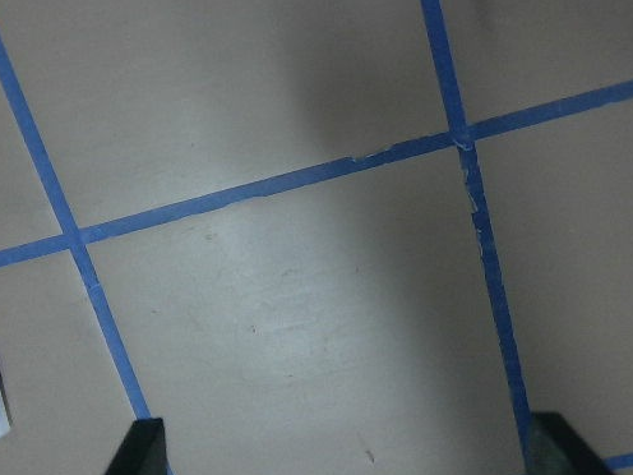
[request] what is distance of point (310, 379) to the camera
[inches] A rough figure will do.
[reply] It's roughly 15in from the lens.
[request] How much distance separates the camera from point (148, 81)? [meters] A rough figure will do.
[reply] That's 0.33m.
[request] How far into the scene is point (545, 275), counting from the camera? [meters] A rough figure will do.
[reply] 0.36m.
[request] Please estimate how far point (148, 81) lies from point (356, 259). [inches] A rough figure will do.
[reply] My estimate is 6in.
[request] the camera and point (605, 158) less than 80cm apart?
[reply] Yes
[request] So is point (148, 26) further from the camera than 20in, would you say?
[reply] No
